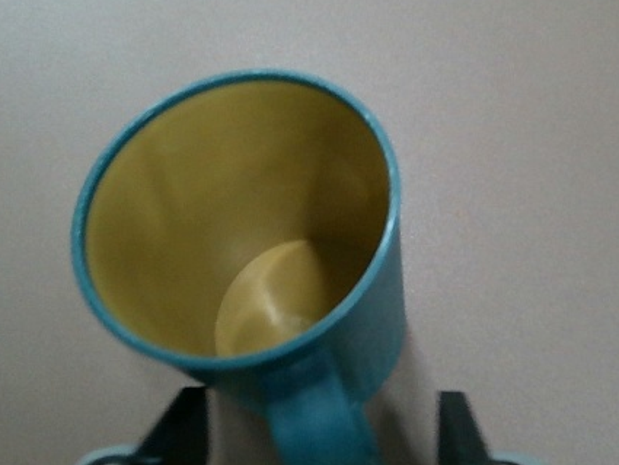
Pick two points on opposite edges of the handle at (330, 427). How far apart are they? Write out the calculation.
Real span: about 2.0 cm
Opposite edges: (280, 451), (362, 412)
Apparent span = sqrt((362 - 280)^2 + (451 - 412)^2) = 91 px
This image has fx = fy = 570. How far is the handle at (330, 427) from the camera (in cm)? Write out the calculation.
Distance from the camera = focal length * real span / apparent span = 570 * 2.0 / 91 = 12.5 cm
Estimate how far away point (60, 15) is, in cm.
33.0
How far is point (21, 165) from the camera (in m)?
0.276
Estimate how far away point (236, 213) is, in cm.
19.9
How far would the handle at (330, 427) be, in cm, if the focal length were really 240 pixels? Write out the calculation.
Distance from the camera = focal length * real span / apparent span = 240 * 2.0 / 91 = 5.3 cm
